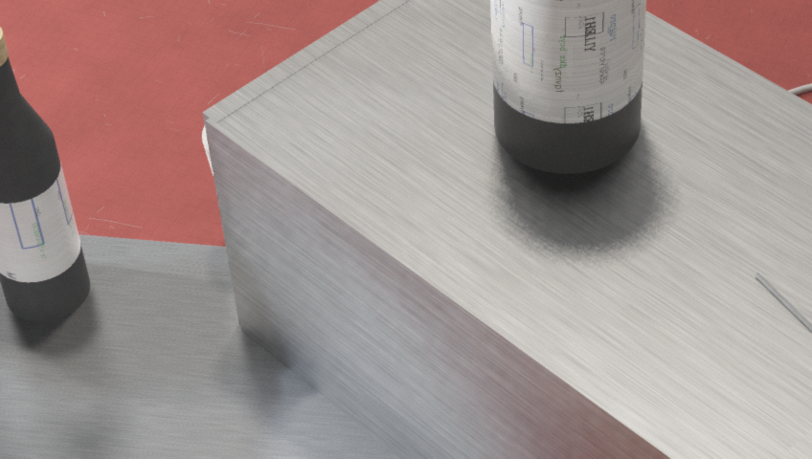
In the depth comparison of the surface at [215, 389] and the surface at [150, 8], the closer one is the surface at [215, 389].
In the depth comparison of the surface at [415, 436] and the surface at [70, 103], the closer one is the surface at [415, 436].
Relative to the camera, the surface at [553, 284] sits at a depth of 1066 mm.
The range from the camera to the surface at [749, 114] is 1156 mm.
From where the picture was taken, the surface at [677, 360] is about 1022 mm away.
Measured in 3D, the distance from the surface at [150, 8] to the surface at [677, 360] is 702 mm.
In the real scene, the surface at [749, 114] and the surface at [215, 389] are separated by 397 mm, point to point.
